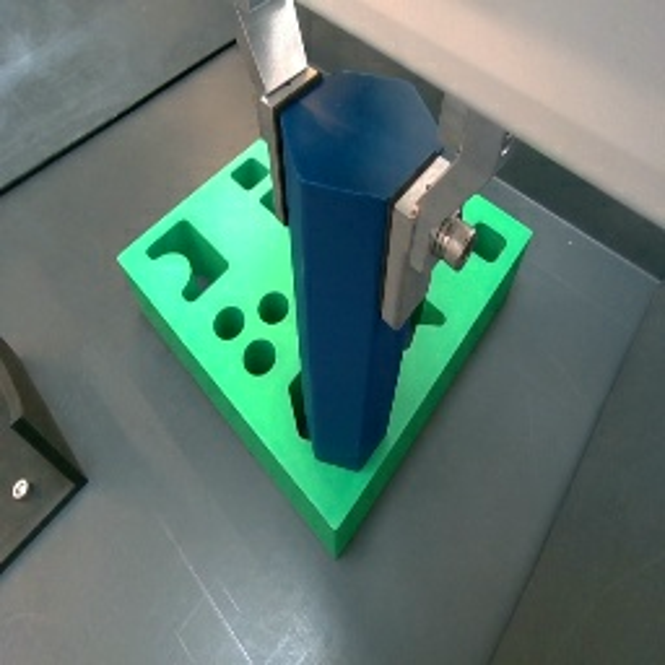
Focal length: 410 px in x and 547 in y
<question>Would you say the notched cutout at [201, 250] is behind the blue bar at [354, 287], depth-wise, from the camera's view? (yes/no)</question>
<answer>Yes.</answer>
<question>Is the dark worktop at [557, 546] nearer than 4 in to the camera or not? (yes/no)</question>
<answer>No.</answer>
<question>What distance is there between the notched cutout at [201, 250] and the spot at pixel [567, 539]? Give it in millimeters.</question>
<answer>The distance is about 300 mm.</answer>
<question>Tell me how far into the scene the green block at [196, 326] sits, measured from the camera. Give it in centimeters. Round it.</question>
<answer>The depth is 28 cm.</answer>
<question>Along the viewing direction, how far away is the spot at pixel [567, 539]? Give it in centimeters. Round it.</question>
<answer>I'd estimate 24 cm.</answer>
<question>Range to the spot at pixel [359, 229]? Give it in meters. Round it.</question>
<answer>About 0.12 m.</answer>
